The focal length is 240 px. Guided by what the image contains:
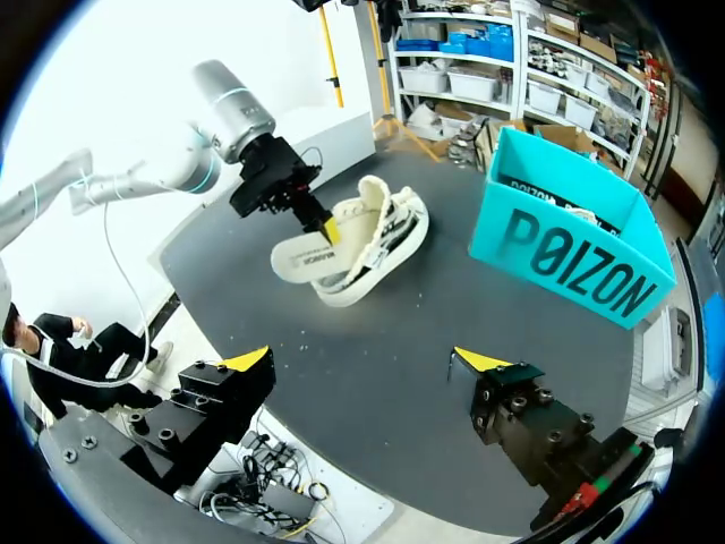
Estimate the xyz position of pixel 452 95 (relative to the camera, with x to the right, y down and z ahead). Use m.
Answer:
(0.791, -1.549, 1.615)

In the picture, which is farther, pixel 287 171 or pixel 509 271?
pixel 509 271

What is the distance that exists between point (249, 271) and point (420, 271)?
12.97 inches

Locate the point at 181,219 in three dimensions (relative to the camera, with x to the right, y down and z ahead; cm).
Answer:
(-96.5, -26.6, 98.2)

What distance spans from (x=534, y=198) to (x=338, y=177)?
498mm

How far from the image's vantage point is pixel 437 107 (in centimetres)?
200.3

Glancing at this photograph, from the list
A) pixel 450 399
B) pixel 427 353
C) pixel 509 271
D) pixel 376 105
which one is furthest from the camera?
pixel 376 105

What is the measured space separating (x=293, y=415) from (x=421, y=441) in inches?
6.75

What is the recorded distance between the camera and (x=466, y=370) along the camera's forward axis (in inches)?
3.65

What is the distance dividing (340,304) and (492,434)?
30.4cm

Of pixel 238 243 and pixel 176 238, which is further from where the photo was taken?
pixel 176 238

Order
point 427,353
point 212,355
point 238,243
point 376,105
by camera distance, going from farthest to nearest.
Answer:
point 376,105
point 212,355
point 238,243
point 427,353

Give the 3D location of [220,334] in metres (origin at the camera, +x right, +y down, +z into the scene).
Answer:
(-0.258, 0.117, 0.364)

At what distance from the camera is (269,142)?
0.275 metres

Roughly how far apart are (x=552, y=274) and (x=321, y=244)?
36.8 cm

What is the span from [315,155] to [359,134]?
0.530 feet

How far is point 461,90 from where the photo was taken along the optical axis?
1.513m

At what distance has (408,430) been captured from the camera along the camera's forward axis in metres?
0.245

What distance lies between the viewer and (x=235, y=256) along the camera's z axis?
1.580 feet

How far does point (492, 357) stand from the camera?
28.1 cm

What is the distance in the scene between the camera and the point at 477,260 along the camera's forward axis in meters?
0.384

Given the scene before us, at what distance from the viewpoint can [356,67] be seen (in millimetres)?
1635

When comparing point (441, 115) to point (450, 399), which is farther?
point (441, 115)
